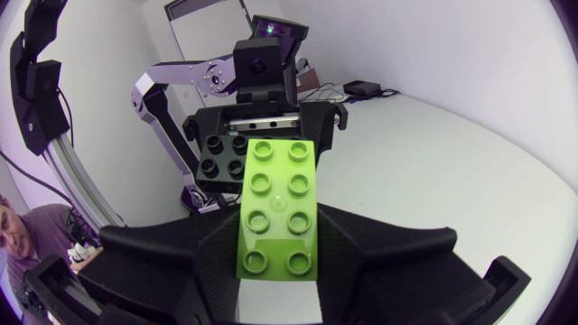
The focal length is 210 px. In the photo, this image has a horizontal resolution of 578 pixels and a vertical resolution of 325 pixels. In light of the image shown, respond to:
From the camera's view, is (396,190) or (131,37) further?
(131,37)

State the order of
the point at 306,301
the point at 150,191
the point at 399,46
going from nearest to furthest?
the point at 306,301
the point at 399,46
the point at 150,191

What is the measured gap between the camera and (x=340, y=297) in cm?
4.8

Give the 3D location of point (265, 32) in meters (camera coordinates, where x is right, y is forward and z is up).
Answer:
(-0.018, 0.196, 0.130)

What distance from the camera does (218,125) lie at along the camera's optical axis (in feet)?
0.553

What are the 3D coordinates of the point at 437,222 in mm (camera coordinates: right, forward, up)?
(314, 307, -142)

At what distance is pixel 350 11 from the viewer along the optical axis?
939 millimetres

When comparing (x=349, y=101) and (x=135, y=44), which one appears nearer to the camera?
(x=349, y=101)

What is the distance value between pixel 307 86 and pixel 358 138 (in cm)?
164.2

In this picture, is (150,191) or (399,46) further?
(150,191)

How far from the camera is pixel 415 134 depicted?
1.912 ft

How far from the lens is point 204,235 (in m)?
0.051

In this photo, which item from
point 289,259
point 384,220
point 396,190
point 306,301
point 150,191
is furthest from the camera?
point 150,191

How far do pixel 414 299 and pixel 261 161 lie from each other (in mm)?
88

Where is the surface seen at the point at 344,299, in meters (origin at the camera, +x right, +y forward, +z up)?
(0.018, 0.045, -0.042)

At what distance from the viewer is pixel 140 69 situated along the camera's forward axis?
5.392 ft

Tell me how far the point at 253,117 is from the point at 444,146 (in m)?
0.587

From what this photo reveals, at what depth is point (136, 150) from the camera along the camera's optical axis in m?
1.378

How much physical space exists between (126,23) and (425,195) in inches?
107.38

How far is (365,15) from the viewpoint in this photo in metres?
0.842

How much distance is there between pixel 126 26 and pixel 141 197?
1.807 meters

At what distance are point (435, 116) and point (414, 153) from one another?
27.6 cm

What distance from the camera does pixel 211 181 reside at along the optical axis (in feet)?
0.383
